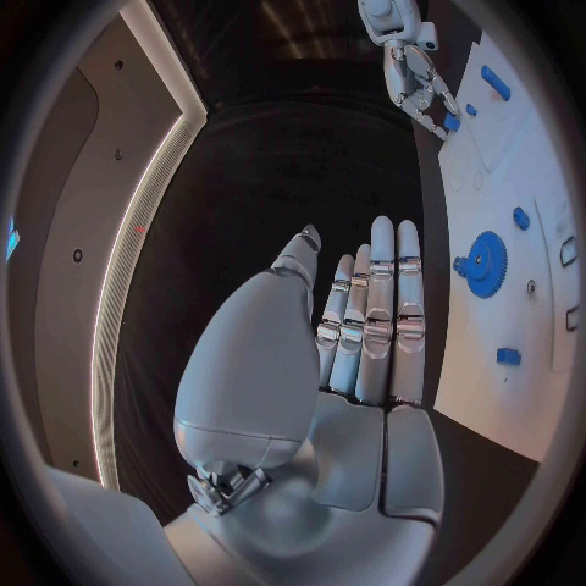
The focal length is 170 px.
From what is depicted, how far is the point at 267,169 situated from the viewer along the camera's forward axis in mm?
725

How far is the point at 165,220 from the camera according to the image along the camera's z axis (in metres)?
0.856

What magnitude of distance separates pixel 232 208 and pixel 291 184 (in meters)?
0.291

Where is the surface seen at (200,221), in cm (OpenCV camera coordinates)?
(-49.4, -30.3, 75.9)

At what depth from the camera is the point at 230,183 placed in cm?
76.3

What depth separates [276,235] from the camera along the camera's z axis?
64.6 centimetres

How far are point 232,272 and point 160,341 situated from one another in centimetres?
51.5

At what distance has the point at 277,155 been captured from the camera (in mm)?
731

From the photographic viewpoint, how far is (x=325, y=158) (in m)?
0.672

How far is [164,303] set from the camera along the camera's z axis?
2.362 feet

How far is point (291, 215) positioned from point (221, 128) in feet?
3.034

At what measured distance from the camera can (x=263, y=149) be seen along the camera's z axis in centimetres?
76.3

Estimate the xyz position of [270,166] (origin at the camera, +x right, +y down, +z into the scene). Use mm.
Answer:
(-123, -501, 725)

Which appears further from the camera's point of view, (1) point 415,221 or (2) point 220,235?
(2) point 220,235

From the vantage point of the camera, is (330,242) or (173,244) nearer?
(330,242)

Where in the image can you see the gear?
[487, 264]

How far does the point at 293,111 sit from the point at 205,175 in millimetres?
624
